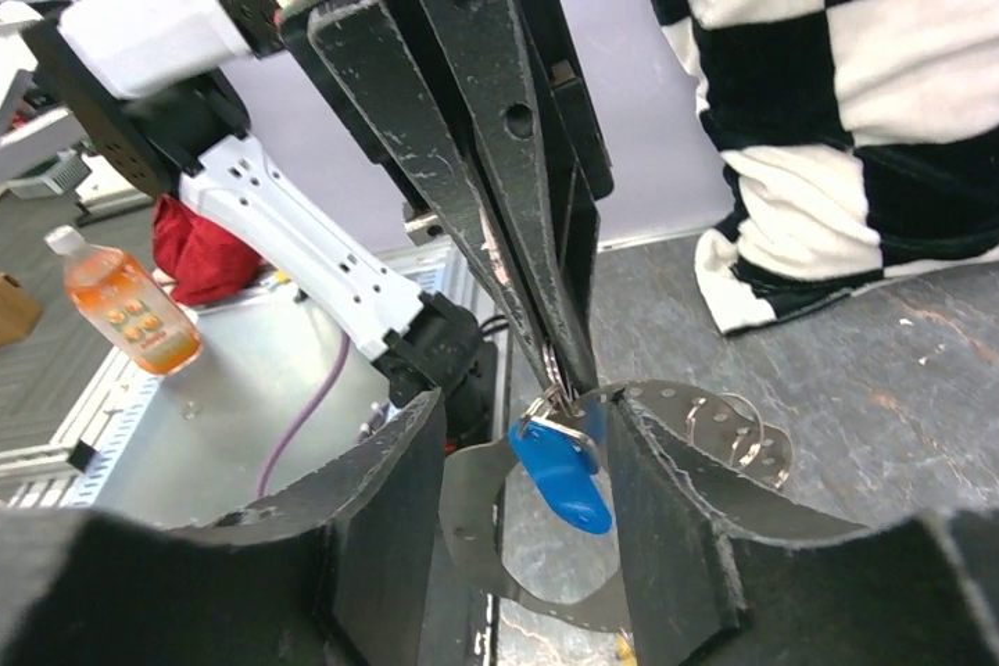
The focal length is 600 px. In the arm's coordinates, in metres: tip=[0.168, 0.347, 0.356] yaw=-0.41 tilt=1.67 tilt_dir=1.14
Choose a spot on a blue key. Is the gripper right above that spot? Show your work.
Blue key: pixel (557, 461)
Going straight down, the gripper lands at: (547, 463)
Offset right in the picture ≈ 0.002 m
Offset up in the picture ≈ 0.001 m
Picture right, in the arm's axes = (cos(yaw), sin(yaw)) = (cos(-0.41), sin(-0.41)) = (0.917, -0.399)
Picture up, in the arm's axes = (-sin(yaw), cos(yaw)) = (0.399, 0.917)
Move = offset right · picture right + offset up · picture up = 0.002 · (0.917, -0.399) + 0.001 · (0.399, 0.917) = (0.002, 0.000) m
Target = tip + move = (0.168, 0.347) + (0.002, 0.000) = (0.170, 0.347) m
Length of the move = √(0.002² + 0.000²) = 0.002 m
Lined up (within 0.02 m)? 0.002 < 0.02, so yes
